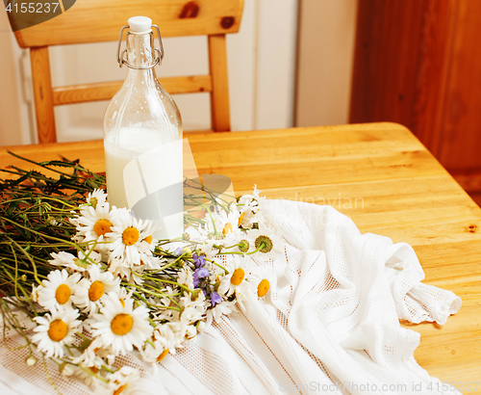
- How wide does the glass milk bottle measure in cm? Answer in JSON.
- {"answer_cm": 10.4}
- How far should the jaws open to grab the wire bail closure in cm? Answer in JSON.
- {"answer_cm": 6.0}
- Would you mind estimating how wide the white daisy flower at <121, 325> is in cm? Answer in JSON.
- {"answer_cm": 6.3}
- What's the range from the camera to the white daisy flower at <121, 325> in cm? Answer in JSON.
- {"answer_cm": 85.5}
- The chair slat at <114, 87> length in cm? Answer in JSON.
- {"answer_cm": 33.9}
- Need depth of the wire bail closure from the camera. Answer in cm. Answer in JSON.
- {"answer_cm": 95.8}
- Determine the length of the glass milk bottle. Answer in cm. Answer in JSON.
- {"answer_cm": 29.7}
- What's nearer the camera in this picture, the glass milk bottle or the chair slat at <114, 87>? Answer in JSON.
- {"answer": "glass milk bottle"}
